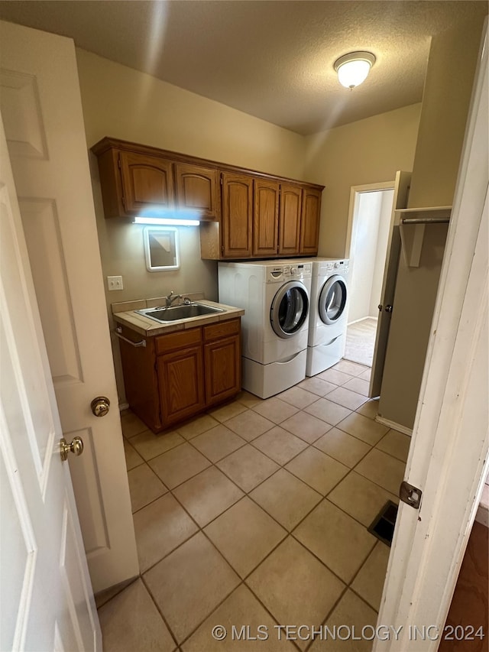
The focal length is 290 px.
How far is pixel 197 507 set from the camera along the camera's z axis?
5.49ft

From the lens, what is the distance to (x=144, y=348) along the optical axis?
83.4 inches

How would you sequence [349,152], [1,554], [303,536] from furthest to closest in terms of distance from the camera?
1. [349,152]
2. [303,536]
3. [1,554]

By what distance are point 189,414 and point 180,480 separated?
59cm

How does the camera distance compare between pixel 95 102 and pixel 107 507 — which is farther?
pixel 95 102

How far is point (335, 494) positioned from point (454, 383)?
61.2 inches

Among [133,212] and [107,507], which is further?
[133,212]

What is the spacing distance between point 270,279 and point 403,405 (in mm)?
1492

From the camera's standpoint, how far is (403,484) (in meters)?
0.63

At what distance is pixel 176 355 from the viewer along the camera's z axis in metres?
2.21

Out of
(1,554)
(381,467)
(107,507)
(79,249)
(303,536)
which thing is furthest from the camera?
(381,467)

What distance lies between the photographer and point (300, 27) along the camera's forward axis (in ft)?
5.68

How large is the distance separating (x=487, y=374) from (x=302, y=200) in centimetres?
313

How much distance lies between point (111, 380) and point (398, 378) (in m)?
2.17

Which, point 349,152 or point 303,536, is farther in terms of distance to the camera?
point 349,152

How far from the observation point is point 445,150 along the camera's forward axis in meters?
1.84

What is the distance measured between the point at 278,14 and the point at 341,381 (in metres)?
2.95

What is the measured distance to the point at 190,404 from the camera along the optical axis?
94.0 inches

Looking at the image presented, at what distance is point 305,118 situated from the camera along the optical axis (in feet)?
9.86

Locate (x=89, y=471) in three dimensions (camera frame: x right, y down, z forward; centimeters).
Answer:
(-59, 55, 110)

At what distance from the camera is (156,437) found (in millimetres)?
2273

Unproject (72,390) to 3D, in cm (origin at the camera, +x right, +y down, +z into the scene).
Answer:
(-59, 22, 98)

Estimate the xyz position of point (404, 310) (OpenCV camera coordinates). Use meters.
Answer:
(1.22, -0.12, 2.21)
